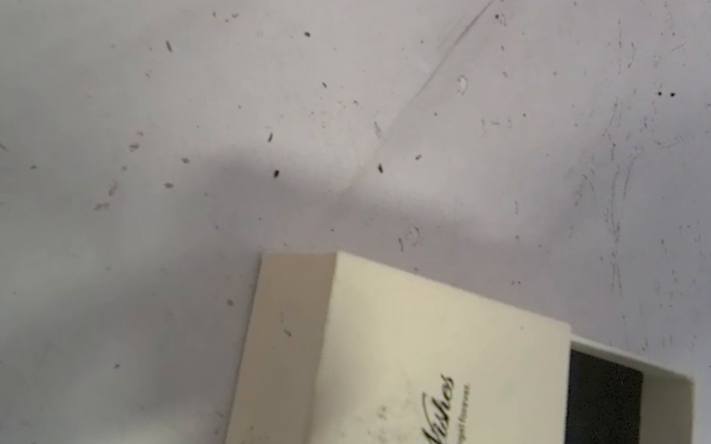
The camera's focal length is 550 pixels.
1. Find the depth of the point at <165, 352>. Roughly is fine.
roughly 13 centimeters
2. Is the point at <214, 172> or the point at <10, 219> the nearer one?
the point at <10, 219>
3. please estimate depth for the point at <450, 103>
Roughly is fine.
roughly 19 centimeters
